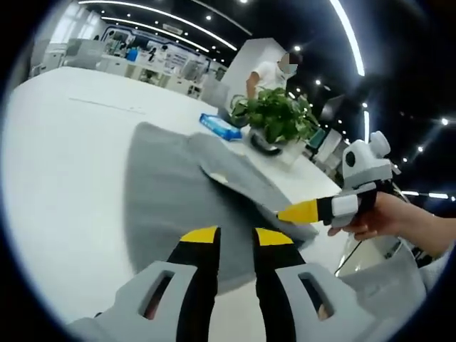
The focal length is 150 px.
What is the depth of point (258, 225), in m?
0.241
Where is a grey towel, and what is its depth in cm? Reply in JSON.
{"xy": [187, 184], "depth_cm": 23.8}
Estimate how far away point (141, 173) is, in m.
0.196
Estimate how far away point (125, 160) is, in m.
0.194
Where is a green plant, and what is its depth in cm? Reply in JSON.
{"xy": [286, 119], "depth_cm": 54.9}
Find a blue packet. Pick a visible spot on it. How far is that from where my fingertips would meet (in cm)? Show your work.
Where the fingertips would meet: pixel (231, 223), depth: about 12.4 cm
Blue packet: pixel (221, 127), depth: about 54.8 cm
Forward = object depth - fingertip depth = 54.8 - 12.4 = 42.4 cm
Right of the fingertips: about -4.5 cm
Down from the fingertips: about -18.8 cm
Total distance = sqrt(forward^2 + right^2 + down^2) = sqrt(42.4^2 + (-4.5)^2 + (-18.8)^2) = 46.6 cm
